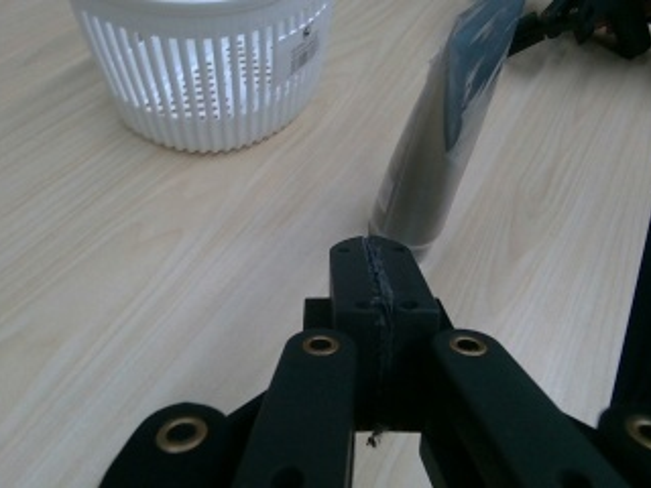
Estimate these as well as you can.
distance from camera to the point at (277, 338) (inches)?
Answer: 8.6 inches
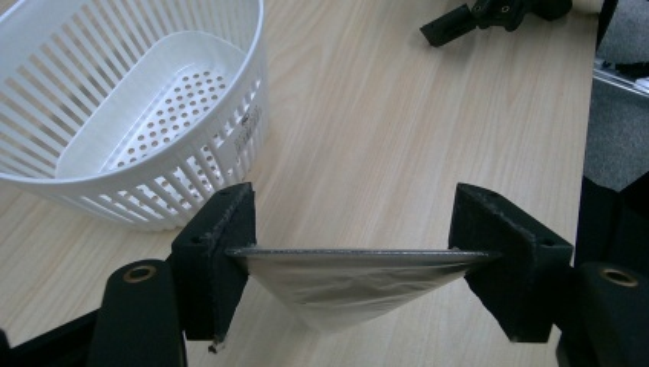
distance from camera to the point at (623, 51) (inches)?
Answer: 47.0 inches
